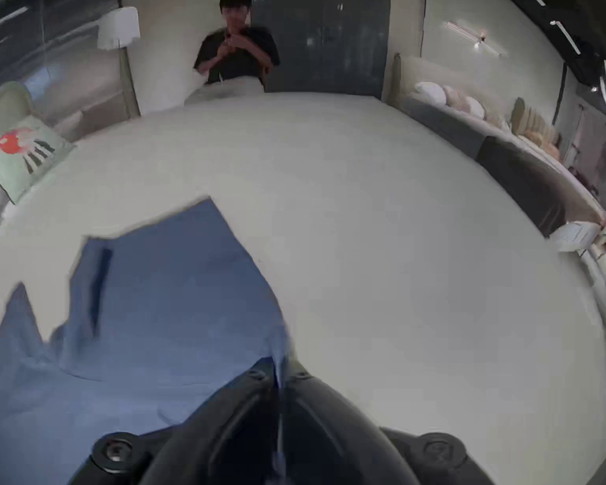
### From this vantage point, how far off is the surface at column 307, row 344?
About 153mm.

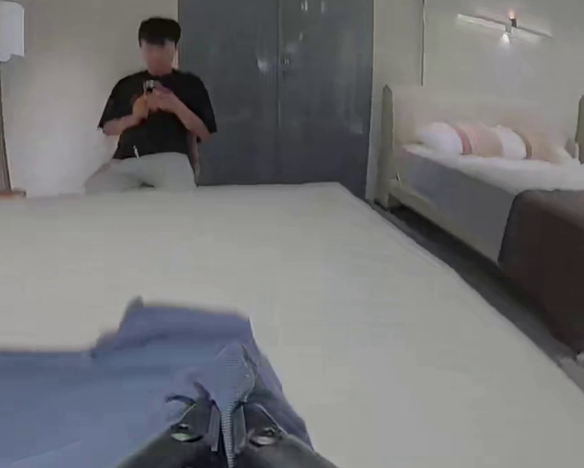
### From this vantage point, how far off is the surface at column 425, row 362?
About 508mm.

